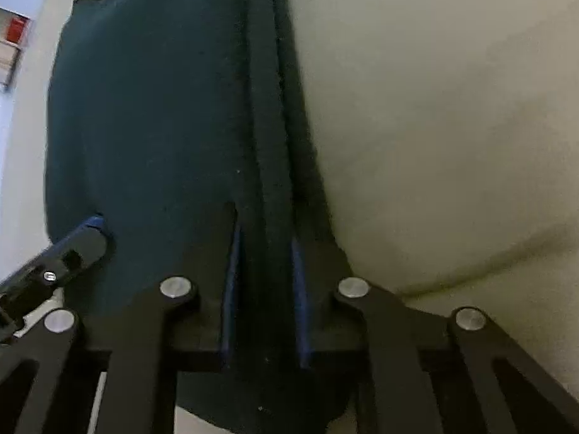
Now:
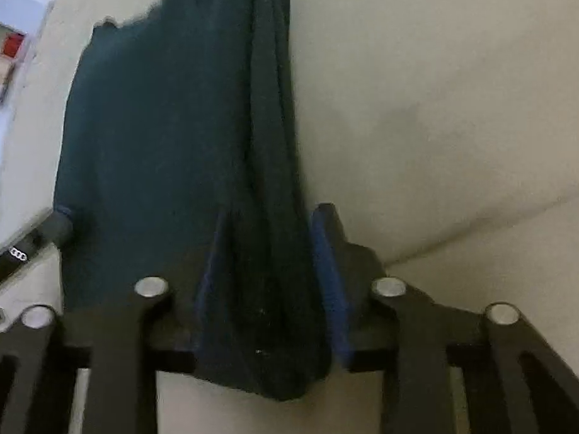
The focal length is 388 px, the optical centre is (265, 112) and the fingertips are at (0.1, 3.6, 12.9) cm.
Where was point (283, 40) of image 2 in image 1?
[282, 8]
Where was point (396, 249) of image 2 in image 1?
[426, 276]
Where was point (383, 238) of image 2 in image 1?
[408, 262]
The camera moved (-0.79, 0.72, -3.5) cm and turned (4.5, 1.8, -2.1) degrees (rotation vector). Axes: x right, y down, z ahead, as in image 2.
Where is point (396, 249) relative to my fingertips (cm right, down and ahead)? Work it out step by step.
Match in image 1: (426, 276)
Lens distortion: too large to triangulate
Estimated depth ~ 13.6 cm
Right of the camera ~ 5.0 cm
Down from the camera ~ 5.2 cm
From the fingertips = (right, down, depth) - fingertips = (5.0, 5.2, 13.6) - (0.1, 3.6, 12.9) = (4.9, 1.6, 0.7) cm
Between the fingers? maybe
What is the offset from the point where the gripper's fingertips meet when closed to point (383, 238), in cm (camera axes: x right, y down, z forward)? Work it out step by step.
Match in image 1: (408, 262)
Lens distortion: significant, but it mostly cancels in the depth
Corrected for the turn = (408, 262) rotated by (-4.5, -1.8, 2.1) degrees = (393, 301)
Parallax in y = 301 - 238 = 63 px
Pixels from centre = 301 - 112 = 189 px
Depth = (focal length * move down - pixels from centre * move ahead) / parallax = (388 * 0.72 - 189 * (-3.5)) / 63 = (279.36 - (-661.5)) / 63 = 940.86 / 63 = 14.9 cm
Right of the camera ~ 4.9 cm
Down from the camera ~ 5.2 cm
From the fingertips = (right, down, depth) - fingertips = (4.9, 5.2, 14.9) - (0.1, 3.6, 12.9) = (4.8, 1.6, 2.0) cm
Between the fingers? no
